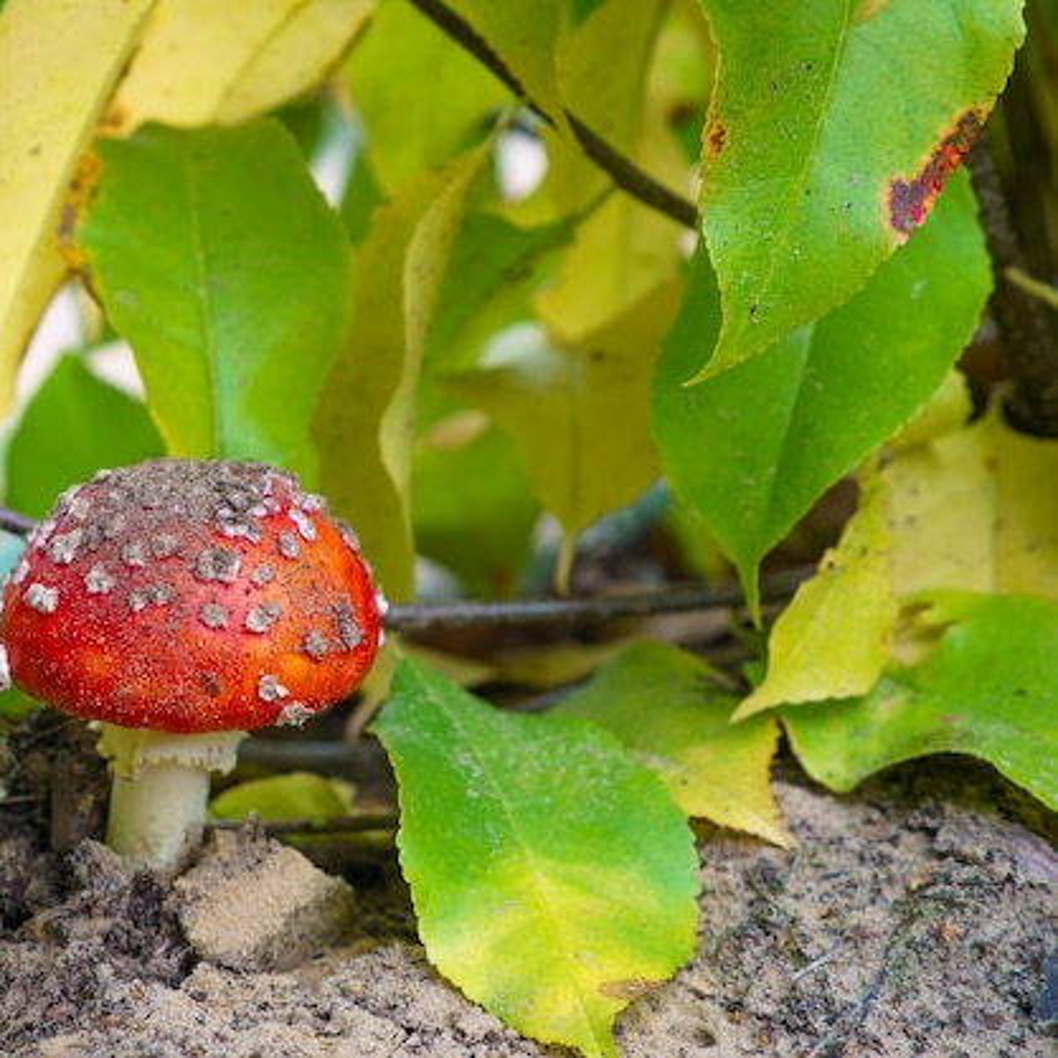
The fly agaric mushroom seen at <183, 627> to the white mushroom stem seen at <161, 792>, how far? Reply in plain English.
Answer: Estimated: 5.0 cm.
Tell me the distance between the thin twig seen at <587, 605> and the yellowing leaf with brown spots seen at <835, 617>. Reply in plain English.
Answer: I'd say 5.6 cm.
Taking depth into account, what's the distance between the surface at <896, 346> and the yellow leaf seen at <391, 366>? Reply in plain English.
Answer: Somewhere around 9.5 cm.
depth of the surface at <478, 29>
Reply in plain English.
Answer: Looks like 42.3 cm.
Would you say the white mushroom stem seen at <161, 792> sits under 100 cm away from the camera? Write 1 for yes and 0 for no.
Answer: 1
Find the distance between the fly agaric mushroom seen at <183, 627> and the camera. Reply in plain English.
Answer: Estimated at 37.3 cm.
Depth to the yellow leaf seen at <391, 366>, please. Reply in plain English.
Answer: 46.5 cm or so.
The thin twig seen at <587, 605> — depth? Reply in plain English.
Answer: It's about 46.5 cm away.
